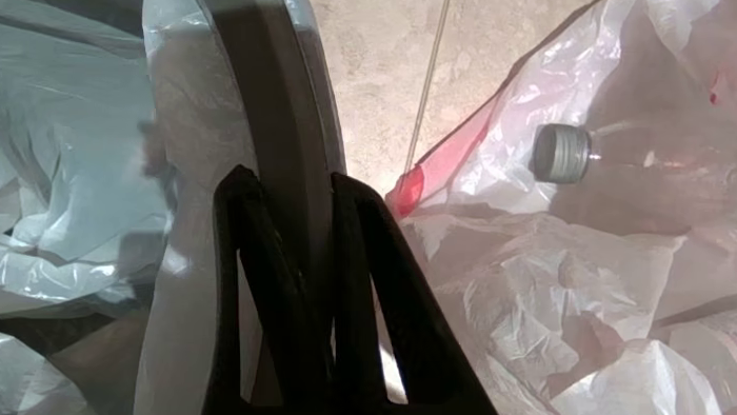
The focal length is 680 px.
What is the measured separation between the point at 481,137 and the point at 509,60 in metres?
0.050

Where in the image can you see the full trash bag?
[656, 303]

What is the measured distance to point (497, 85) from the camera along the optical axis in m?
0.373

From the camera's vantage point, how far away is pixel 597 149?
13.30 inches

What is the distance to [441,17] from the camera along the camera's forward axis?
373 millimetres

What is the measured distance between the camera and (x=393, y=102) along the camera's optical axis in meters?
0.367

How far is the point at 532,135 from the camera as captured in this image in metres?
0.350

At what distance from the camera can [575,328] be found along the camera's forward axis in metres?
0.190

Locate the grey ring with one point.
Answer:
(273, 50)

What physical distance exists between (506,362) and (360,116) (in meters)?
0.202

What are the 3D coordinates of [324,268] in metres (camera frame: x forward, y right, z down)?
(0.098, -0.007, 0.009)

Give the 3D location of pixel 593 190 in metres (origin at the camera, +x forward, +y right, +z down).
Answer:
(0.331, 0.101, -0.008)

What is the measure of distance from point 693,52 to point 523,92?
7.4 cm

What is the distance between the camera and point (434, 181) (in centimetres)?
35.4

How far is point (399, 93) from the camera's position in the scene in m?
0.368
